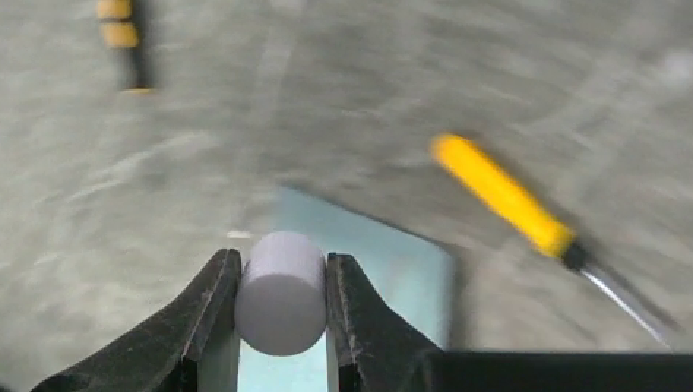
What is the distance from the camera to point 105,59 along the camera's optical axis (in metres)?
0.504

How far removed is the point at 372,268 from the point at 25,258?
353mm

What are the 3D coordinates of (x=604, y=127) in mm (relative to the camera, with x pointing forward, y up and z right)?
(332, 35, 132)

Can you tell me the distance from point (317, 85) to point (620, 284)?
213 mm

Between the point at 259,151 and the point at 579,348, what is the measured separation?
23.4cm

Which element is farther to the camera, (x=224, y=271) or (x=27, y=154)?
(x=27, y=154)

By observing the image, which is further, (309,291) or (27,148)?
(27,148)

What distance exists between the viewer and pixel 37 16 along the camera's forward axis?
54.4cm

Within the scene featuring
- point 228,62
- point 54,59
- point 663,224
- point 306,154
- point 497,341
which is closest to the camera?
point 663,224

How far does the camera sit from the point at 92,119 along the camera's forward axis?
0.514 m

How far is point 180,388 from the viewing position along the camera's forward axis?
79mm

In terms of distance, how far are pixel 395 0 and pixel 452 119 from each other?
0.081 meters

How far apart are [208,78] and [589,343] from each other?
0.991ft

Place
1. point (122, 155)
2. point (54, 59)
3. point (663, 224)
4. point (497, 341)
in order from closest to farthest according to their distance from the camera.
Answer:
1. point (663, 224)
2. point (497, 341)
3. point (122, 155)
4. point (54, 59)

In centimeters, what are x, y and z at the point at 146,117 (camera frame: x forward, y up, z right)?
(48.5, 6.1, -15.6)

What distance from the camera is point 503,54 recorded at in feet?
1.163

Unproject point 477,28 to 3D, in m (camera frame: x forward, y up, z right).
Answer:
(0.361, 0.095, 0.073)

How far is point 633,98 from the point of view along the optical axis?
1.066 ft

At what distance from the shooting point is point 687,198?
31.6cm

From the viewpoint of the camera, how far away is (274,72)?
1.400 feet

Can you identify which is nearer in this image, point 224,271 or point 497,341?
point 224,271

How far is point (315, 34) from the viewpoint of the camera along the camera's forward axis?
16.17 inches

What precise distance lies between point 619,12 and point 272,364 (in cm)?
30.2
